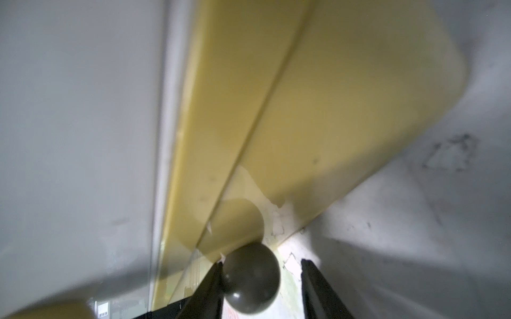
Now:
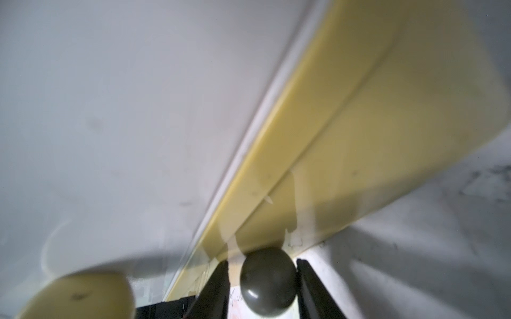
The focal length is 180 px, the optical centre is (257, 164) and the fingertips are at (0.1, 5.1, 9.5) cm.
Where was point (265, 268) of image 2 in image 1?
[245, 266]
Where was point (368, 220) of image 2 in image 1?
[342, 201]
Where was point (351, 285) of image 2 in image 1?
[331, 267]
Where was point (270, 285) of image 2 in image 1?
[252, 283]
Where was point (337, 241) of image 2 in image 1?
[316, 226]
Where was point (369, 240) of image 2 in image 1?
[344, 222]
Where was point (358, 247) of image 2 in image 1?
[335, 229]
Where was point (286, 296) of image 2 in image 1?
[269, 291]
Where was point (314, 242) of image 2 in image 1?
[295, 229]
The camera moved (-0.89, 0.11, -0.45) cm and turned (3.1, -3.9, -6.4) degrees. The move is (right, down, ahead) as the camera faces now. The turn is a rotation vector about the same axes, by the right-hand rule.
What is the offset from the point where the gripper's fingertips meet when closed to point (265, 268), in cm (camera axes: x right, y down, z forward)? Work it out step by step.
In image 1: (245, 266)
Lens distortion: small
With the camera's turn undone = (245, 266) rotated by (-3.1, 3.9, 6.4) degrees = (245, 277)
Parallax in x = 245 - 265 = -20 px
Pixels from centre = 245 - 257 = -12 px
Depth = (focal length * move right - pixels from centre * move ahead) / parallax = (180 * (-0.89) - (-12) * (-0.45)) / (-20) = (-160.2 - 5.4) / (-20) = -165.6 / (-20) = 8.3 cm
Right of the camera: about 0.4 cm
Down from the camera: about 4.4 cm
Offset = (right, down, depth) - fingertips = (0.4, 4.4, 8.3) - (0.1, 5.1, 9.5) = (0.3, -0.7, -1.2) cm
Between the fingers? maybe
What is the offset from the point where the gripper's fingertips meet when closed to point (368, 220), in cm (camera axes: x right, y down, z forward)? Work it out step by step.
In image 1: (342, 201)
Lens distortion: small
With the camera's turn undone = (342, 201) rotated by (-3.1, 3.9, 6.4) degrees = (353, 223)
Parallax in x = 353 - 368 = -15 px
Pixels from centre = 353 - 257 = 96 px
Depth = (focal length * move right - pixels from centre * move ahead) / parallax = (180 * (-0.89) - 96 * (-0.45)) / (-15) = (-160.2 - (-43.2)) / (-15) = -117 / (-15) = 7.8 cm
Right of the camera: about 4.8 cm
Down from the camera: about 2.2 cm
Offset = (right, down, depth) - fingertips = (4.8, 2.2, 7.8) - (0.1, 5.1, 9.5) = (4.7, -2.9, -1.7) cm
Between the fingers? no
